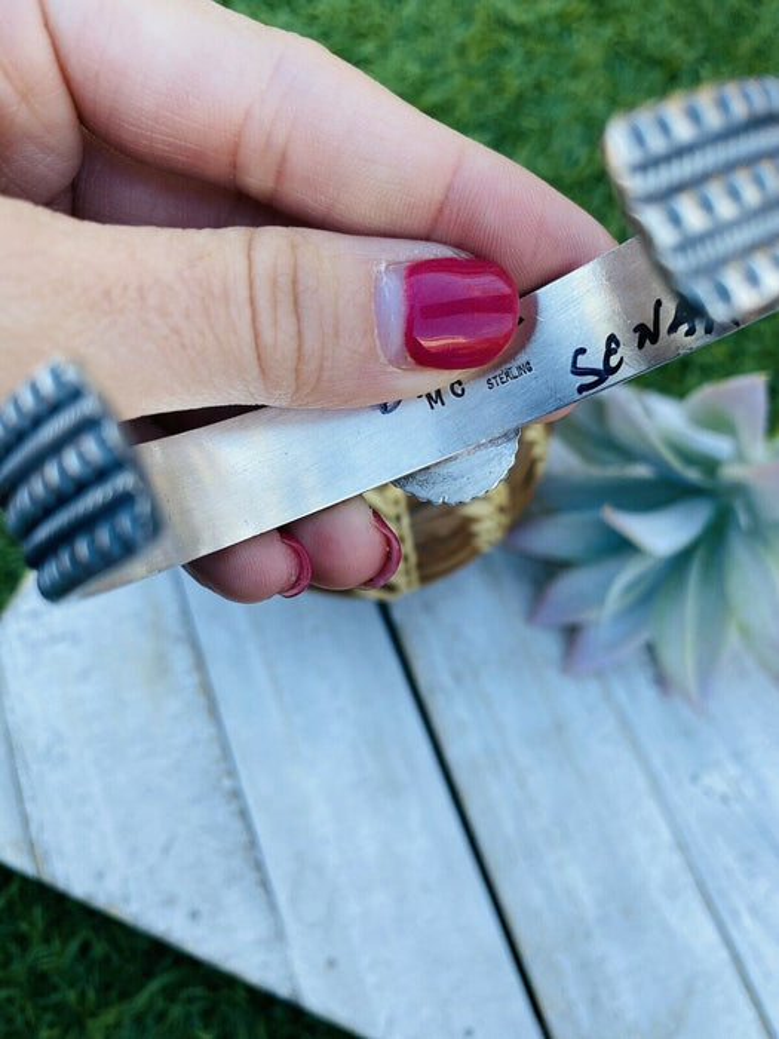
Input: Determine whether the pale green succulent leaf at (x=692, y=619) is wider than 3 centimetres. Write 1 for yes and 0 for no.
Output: 0
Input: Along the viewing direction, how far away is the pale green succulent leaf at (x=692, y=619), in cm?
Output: 36.5 centimetres
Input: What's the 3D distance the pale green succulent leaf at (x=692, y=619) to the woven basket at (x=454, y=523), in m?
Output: 0.057 metres
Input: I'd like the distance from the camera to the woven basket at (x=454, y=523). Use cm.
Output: 37.1 centimetres
